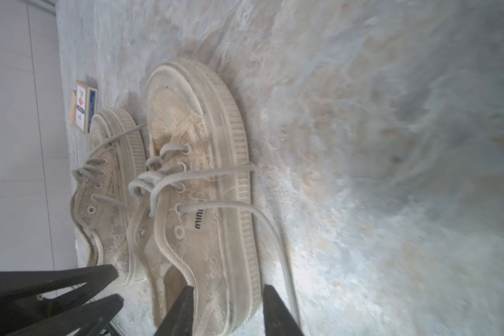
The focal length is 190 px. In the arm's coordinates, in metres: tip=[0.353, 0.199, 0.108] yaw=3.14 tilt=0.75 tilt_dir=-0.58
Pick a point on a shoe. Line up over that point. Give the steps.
Shoe: at (196, 185)
Where the gripper would land: (296, 238)
Offset right in the picture ~ -0.061 m
Offset up in the picture ~ 0.043 m
Picture right, in the arm's axes = (cos(yaw), sin(yaw)) = (cos(3.14), sin(3.14)) = (-1.000, 0.002)
Picture up, in the arm's axes = (-sin(yaw), cos(yaw)) = (-0.002, -1.000)
Move = offset right * picture right + offset up * picture up = -0.061 * (-1.000, 0.002) + 0.043 * (-0.002, -1.000) = (0.061, -0.043) m
Goal = tip + move = (0.353, 0.199) + (0.061, -0.043) = (0.414, 0.156) m
Distance to move = sqrt(0.061**2 + (-0.043)**2) = 0.075 m
Lined up to begin with (within 0.02 m)? 0.075 >= 0.02, so no
